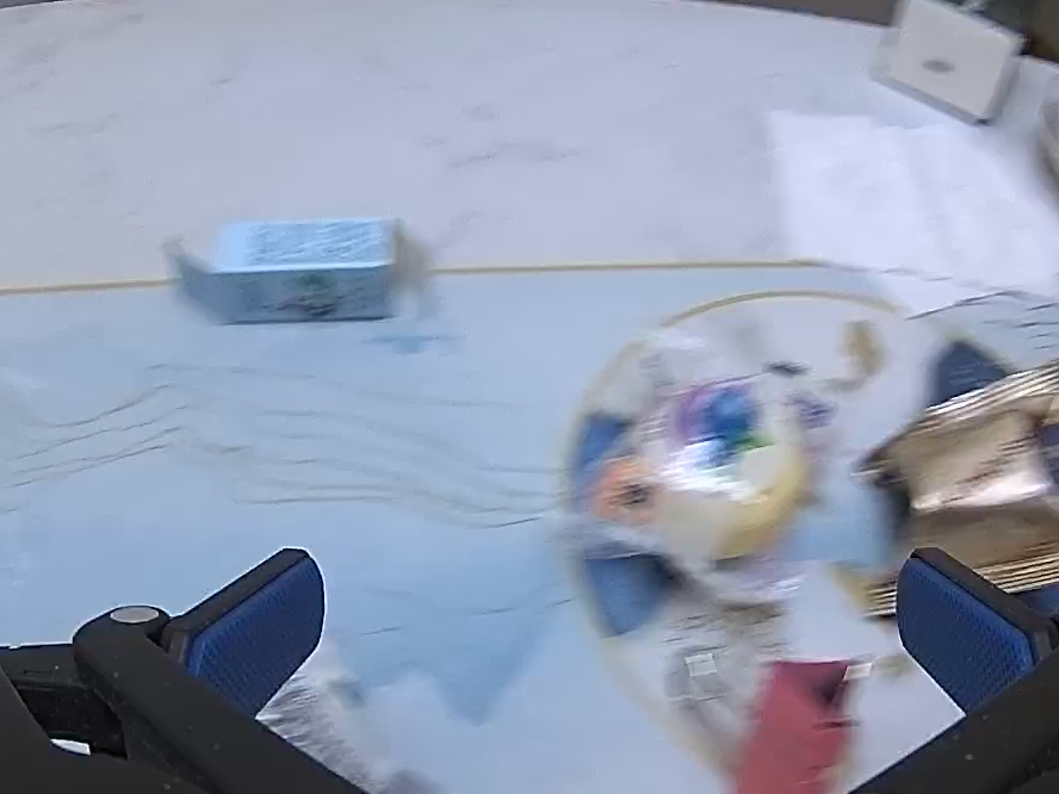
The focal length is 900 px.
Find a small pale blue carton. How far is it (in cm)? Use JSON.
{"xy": [273, 273], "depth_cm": 32.7}
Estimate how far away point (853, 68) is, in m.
0.598
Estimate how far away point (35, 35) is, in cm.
48.6
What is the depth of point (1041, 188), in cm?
52.6
